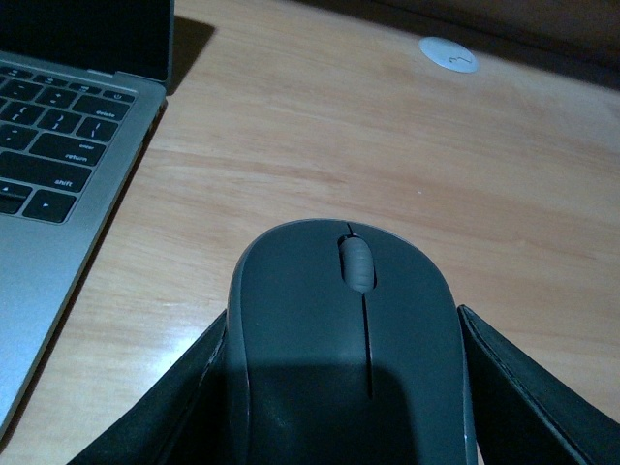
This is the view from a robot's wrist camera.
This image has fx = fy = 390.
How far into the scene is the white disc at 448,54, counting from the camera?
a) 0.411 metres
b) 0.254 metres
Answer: a) 0.411 metres
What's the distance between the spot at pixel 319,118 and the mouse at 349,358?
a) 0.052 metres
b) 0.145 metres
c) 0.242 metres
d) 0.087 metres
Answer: c) 0.242 metres
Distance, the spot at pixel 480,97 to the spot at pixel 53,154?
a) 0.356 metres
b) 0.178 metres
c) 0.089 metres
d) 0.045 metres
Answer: a) 0.356 metres
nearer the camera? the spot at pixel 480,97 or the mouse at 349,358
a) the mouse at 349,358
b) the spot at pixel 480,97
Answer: a) the mouse at 349,358
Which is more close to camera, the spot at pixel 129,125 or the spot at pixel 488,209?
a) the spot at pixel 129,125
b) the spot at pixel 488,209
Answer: a) the spot at pixel 129,125
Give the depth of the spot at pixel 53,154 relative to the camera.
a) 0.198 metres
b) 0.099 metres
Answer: a) 0.198 metres
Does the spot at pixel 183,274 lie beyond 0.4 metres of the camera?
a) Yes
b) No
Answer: b) No
